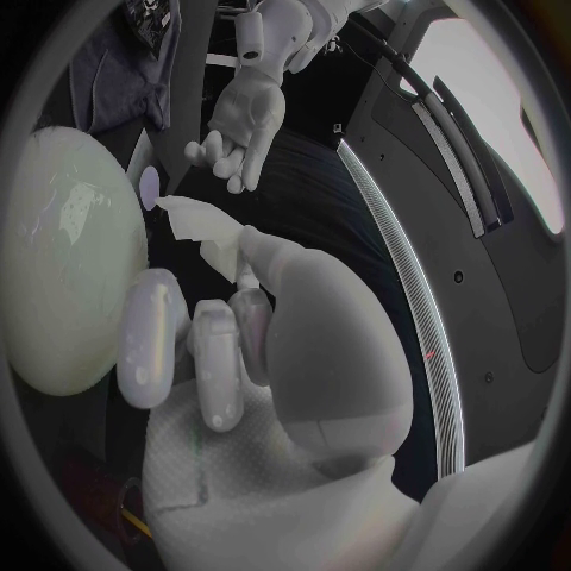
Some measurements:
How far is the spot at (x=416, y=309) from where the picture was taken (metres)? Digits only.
1.068

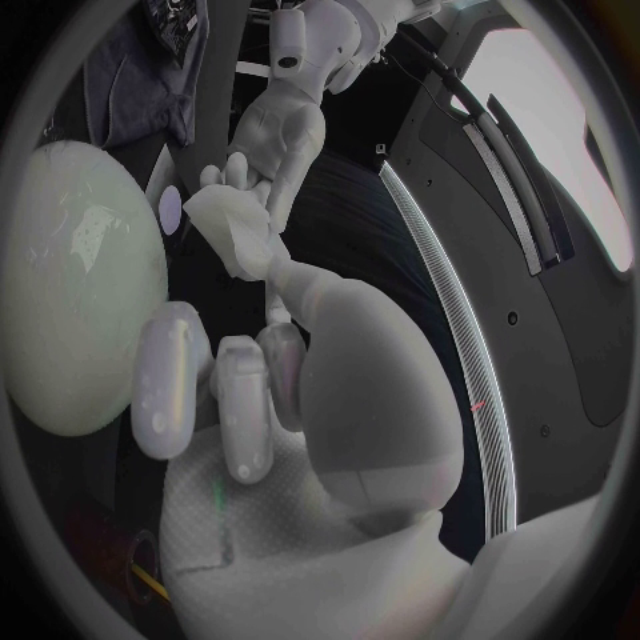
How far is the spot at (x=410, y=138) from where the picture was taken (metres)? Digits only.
1.625

